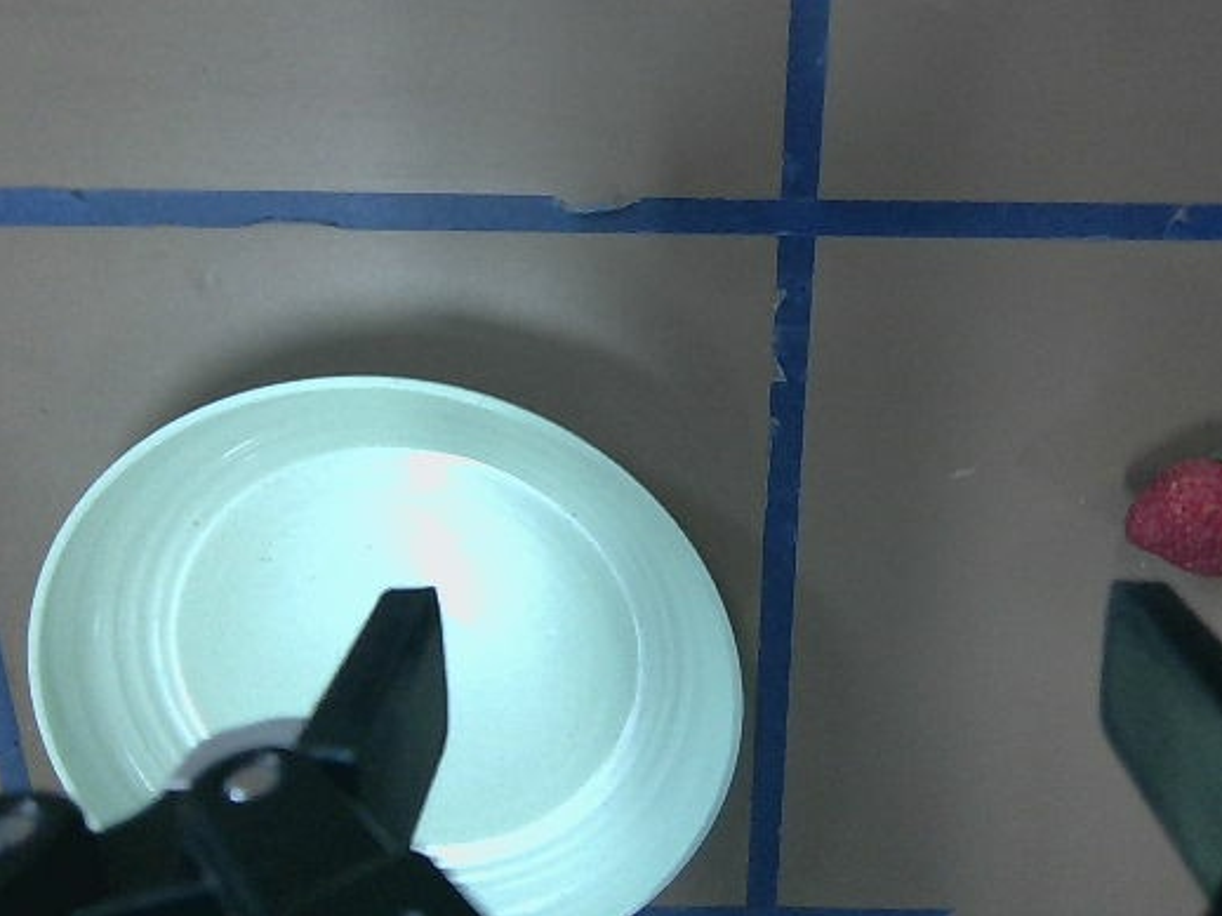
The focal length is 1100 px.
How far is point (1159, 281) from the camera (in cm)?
29.3
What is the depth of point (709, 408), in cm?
30.3
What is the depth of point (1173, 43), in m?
0.272
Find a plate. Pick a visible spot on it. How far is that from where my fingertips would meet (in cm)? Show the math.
Where the fingertips would meet: at (771, 617), depth ≈ 15.9 cm
Plate: at (215, 575), depth ≈ 31.1 cm
Forward = object depth − fingertip depth = 31.1 − 15.9 = 15.2 cm
Right of the fingertips ≈ -14.6 cm
Down from the fingertips ≈ 2.5 cm
Total distance = √(forward² + right² + down²) = √(15.2² + (-14.6)² + 2.5²) = 21.2 cm
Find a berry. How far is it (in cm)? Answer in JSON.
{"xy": [1204, 516], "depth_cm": 28.6}
